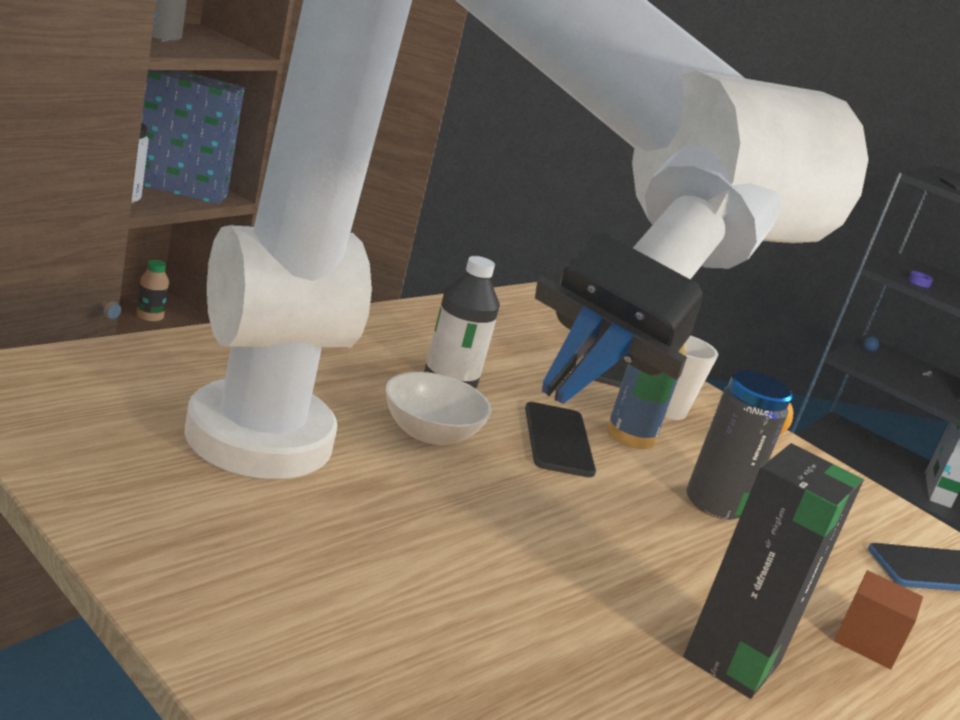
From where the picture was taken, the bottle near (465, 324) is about 1266 millimeters away.
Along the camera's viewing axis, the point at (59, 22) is 1512 millimeters out.
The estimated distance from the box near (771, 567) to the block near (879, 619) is 186 millimeters.
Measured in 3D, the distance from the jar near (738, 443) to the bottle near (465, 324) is 330 millimeters.
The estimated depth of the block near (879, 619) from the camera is 1007 millimeters.
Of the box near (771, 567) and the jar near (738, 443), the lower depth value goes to the box.
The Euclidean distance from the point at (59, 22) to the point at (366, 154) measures 785 millimeters.
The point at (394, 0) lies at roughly 870 millimeters from the camera.
